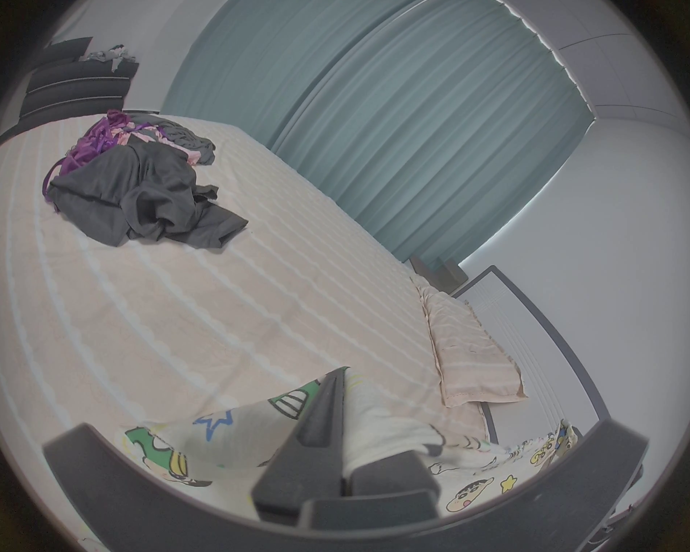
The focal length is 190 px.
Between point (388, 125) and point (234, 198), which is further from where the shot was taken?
point (388, 125)
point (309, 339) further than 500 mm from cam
no
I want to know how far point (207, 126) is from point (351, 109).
approximately 906 mm
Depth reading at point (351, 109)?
approximately 1019 mm
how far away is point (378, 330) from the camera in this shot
approximately 495 mm
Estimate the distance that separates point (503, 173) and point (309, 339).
approximately 1706 mm
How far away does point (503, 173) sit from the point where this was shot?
approximately 1045 mm
